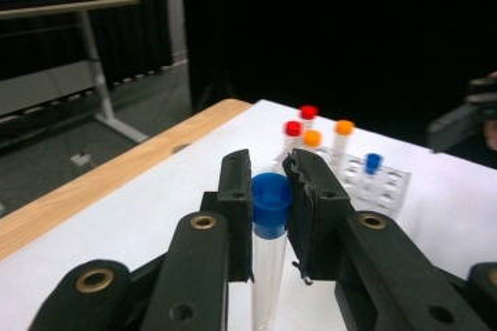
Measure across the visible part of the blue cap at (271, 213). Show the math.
True size ≈ 2.1 cm
Edge pixels: (271, 173), (271, 239)
Size in the image = 239 - 173 = 66 px
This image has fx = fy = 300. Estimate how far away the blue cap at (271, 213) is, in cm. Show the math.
Distance from the camera = focal length × true size / size in the image = 300 × 2.1 / 66 = 9.5 cm
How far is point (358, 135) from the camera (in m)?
0.580
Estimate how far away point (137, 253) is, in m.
0.351
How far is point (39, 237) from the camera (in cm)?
36.4
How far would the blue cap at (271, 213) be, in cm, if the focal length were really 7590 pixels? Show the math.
Distance from the camera = focal length × true size / size in the image = 7590 × 2.1 / 66 = 241.5 cm
